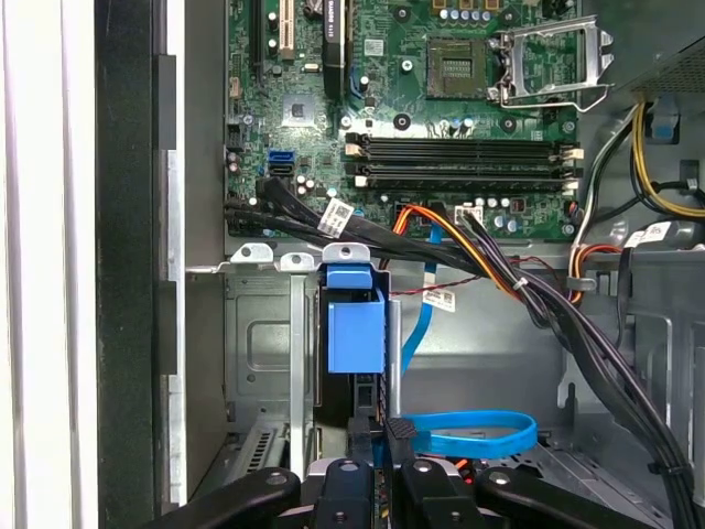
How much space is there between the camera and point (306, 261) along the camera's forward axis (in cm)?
15.9

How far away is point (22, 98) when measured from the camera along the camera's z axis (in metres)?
0.311

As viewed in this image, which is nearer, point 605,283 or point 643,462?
point 643,462

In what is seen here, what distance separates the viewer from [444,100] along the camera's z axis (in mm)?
304

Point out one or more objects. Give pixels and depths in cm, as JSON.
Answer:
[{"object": "disk", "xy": [356, 330], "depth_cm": 16.2}, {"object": "drive cage", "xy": [264, 363], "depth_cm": 31.3}]

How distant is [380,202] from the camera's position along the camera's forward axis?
0.300 metres

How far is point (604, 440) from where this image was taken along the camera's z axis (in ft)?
0.926

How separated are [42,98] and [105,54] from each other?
230 mm

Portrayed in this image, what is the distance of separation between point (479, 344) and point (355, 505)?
0.825 ft

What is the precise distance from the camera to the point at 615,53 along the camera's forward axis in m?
0.277

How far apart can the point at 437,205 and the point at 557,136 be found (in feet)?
0.369

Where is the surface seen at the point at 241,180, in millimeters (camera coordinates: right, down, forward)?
(-74, -61, 296)

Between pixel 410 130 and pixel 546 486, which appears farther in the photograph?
pixel 410 130

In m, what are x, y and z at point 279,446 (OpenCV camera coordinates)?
(-0.045, 0.110, 0.273)

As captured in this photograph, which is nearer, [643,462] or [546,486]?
[546,486]

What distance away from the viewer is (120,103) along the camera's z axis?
0.140 m

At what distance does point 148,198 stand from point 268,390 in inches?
8.00

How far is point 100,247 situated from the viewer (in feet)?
0.461
